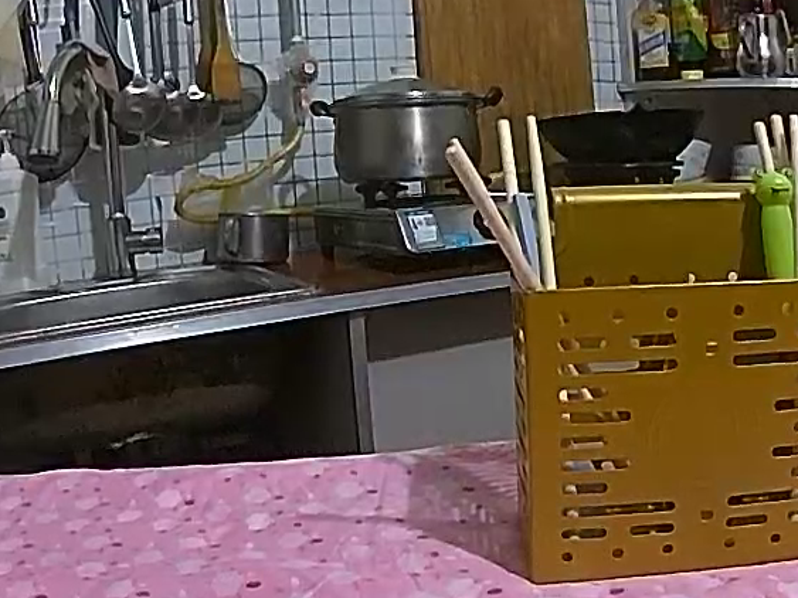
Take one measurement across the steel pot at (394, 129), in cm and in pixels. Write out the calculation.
Real span ≈ 16.3 cm
Edges: (406, 79), (411, 181)
Span in the image = √((411 − 406)² + (181 − 79)²) = 102 px
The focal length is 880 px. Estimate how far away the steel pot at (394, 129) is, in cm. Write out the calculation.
Distance from the camera = focal length × real span ÷ span in the image = 880 × 16.3 ÷ 102 = 140.6 cm
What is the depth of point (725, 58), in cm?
179.4
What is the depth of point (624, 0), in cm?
190.3
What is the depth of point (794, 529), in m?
0.368
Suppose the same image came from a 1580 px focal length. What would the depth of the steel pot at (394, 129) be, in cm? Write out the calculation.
Distance from the camera = focal length × real span ÷ span in the image = 1580 × 16.3 ÷ 102 = 252.5 cm
